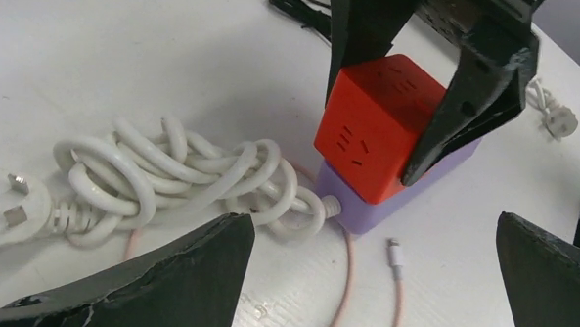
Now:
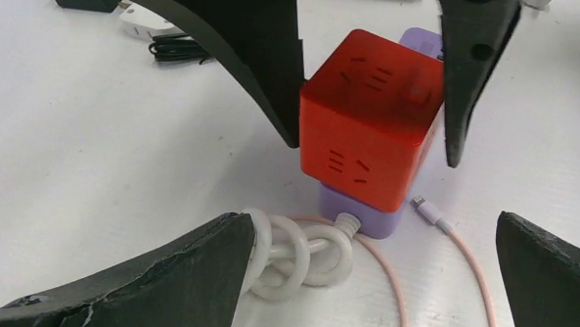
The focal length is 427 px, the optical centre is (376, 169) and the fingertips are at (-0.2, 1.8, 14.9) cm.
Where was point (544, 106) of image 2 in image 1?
[530, 212]
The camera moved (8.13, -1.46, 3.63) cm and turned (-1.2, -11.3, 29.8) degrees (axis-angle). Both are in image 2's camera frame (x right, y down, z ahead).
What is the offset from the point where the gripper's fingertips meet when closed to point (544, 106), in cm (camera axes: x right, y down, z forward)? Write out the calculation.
In image 1: (530, 212)
Lens distortion: small
Without the rotation = (530, 212) rotated by (1.2, 11.3, -29.8) degrees = (629, 94)
Shift in x = 629 - 544 = 85 px
Pixels from centre = 629 - 376 = 253 px
Depth = (focal length * move right - pixels from centre * move ahead) / shift = (427 * 8.13 - 253 * 3.63) / 85 = (3471.51 - 918.39) / 85 = 2553.12 / 85 = 30.0 cm
Right of the camera = (x - centre x) * depth / focal length = (544 - 376) * 30.0 / 427 = 11.8 cm
Down from the camera = (y - centre y) * depth / focal length = (106 - 169) * 30.0 / 427 = -4.4 cm
Offset = (right, down, depth) - fingertips = (11.8, -4.4, 30.0) - (-0.2, 1.8, 14.9) = (12.0, -6.2, 15.1) cm
Would the fingertips close on that exact spot? no
